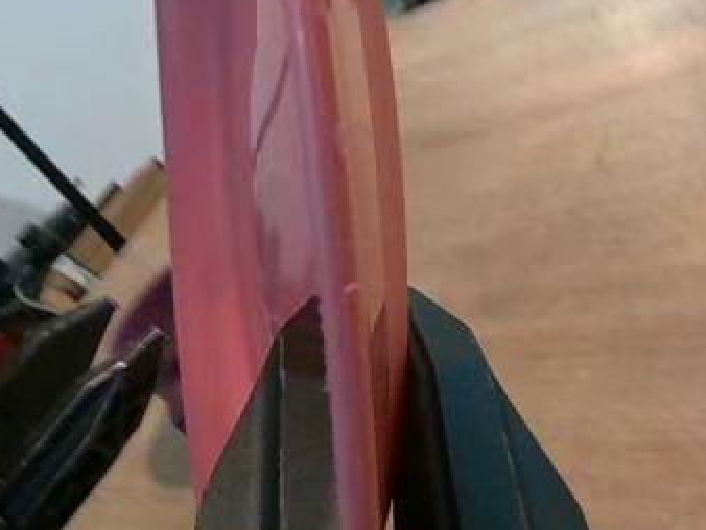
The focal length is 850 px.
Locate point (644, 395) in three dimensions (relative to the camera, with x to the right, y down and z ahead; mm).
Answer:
(89, 39, 276)

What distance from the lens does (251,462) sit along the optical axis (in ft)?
0.252

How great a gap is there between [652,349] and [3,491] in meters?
0.203

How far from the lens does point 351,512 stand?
68 mm

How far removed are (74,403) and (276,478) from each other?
172 mm

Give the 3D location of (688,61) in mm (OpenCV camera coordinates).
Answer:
(151, -93, 399)

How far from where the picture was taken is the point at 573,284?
33.4 centimetres

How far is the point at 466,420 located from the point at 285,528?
20 mm

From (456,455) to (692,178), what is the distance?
0.951 ft

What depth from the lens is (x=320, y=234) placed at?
6.6 cm

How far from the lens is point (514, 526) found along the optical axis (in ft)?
0.238

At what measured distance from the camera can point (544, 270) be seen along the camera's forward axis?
351mm

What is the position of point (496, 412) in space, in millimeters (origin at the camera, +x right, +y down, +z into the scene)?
(13, 13, 81)

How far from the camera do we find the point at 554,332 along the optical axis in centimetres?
32.1

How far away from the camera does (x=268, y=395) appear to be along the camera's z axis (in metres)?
0.083

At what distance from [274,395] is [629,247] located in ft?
0.885

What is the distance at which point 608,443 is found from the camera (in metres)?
0.271

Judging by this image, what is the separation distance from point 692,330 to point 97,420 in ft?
0.608
